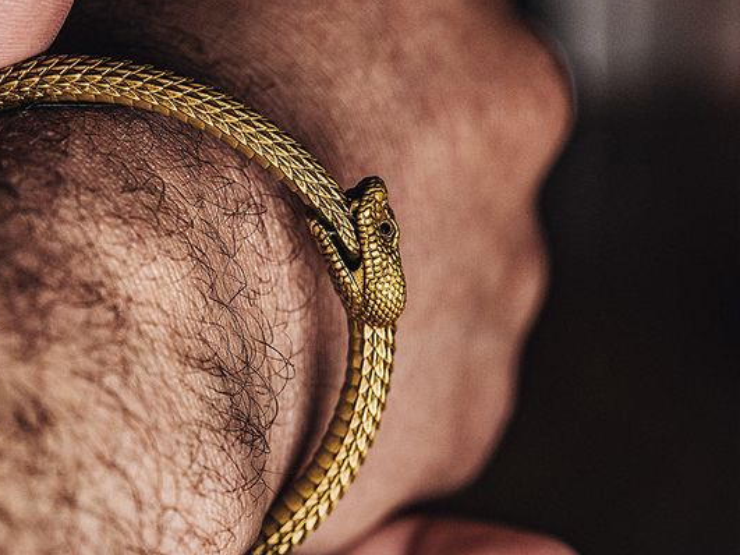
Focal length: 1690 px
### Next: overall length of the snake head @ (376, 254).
0.015 m

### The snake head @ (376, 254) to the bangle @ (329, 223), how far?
0.006 m

